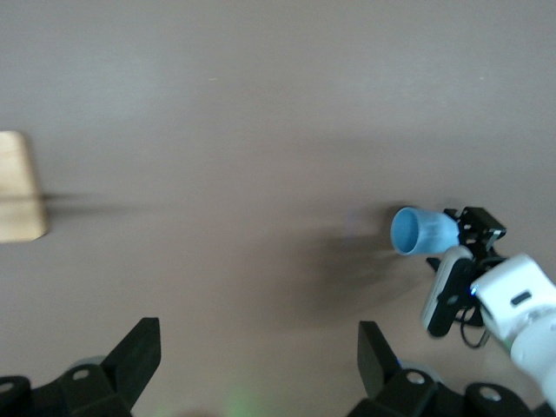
If I'm looking through this camera, how far away is the cup (mm)? -> 523mm.
Measure the width of the cup from the image. [mm] -> 71mm.
